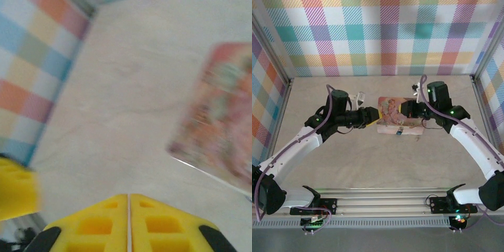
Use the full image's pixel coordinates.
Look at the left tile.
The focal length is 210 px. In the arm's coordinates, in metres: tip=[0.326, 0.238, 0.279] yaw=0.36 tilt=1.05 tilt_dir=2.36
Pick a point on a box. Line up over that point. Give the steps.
Box: at (243, 131)
Where the gripper would land: (240, 218)
Gap right in the image ≈ 0.038 m
Gap up in the image ≈ 0.090 m
Image right, in the arm's axes = (cos(yaw), sin(yaw)) = (cos(0.36), sin(0.36)) = (0.936, 0.352)
Image up, in the arm's axes = (-sin(yaw), cos(yaw)) = (-0.352, 0.936)
Move = gap right * image right + gap up * image up = 0.038 * (0.936, 0.352) + 0.090 * (-0.352, 0.936) = (0.004, 0.098) m
Goal = tip + move = (0.326, 0.238) + (0.004, 0.098) = (0.330, 0.336) m
Distance to move = sqrt(0.004^2 + 0.098^2) = 0.098 m
Already lined up (within 0.02 m)? 0.098 >= 0.02, so no
